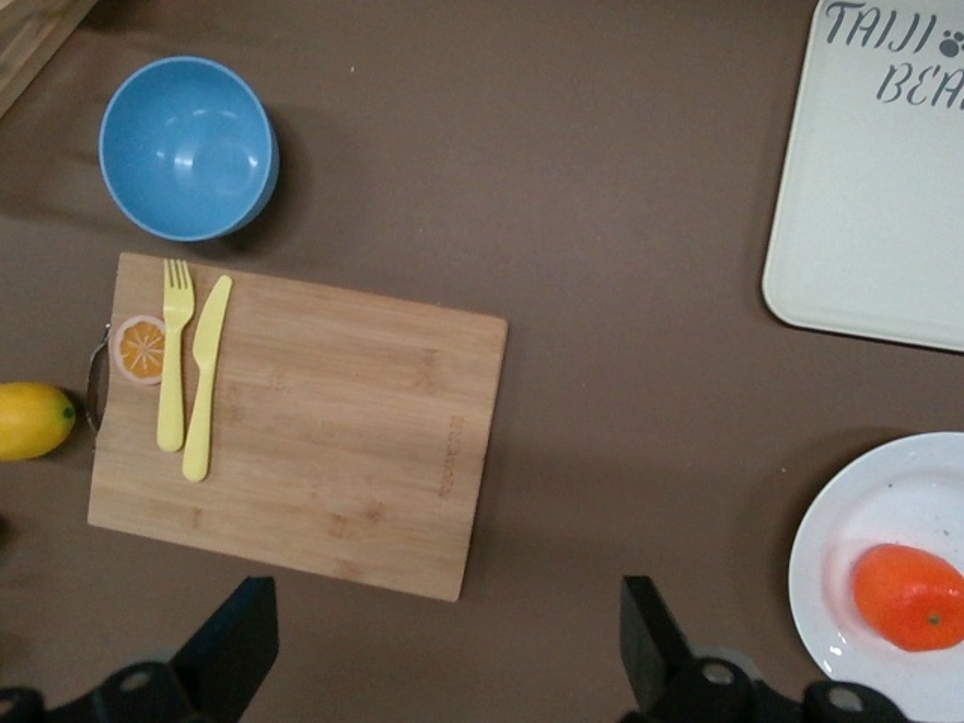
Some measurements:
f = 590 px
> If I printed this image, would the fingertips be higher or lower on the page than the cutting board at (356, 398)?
lower
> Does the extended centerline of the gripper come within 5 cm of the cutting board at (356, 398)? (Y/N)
N
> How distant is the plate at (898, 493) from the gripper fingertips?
approx. 44.7 cm
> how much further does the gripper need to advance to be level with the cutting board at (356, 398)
approx. 31.4 cm
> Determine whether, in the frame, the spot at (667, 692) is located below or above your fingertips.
below
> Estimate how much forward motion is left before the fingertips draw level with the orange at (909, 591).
approx. 23.9 cm
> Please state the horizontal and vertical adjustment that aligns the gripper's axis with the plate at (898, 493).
33.5 cm right, then 6.2 cm down
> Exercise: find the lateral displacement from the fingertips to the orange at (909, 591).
31.1 cm right
